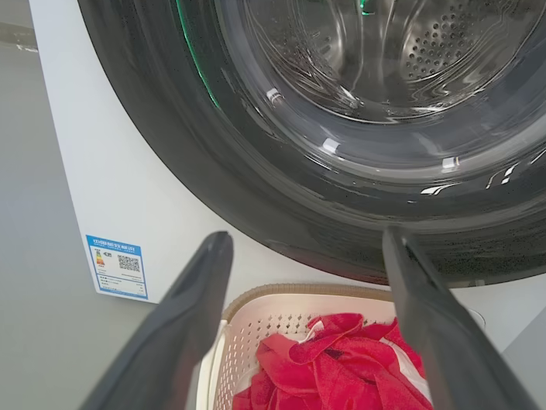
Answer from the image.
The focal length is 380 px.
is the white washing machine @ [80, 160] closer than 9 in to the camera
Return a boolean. False
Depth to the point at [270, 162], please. Maybe 32.0 cm.
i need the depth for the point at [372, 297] It's 43.4 cm away.
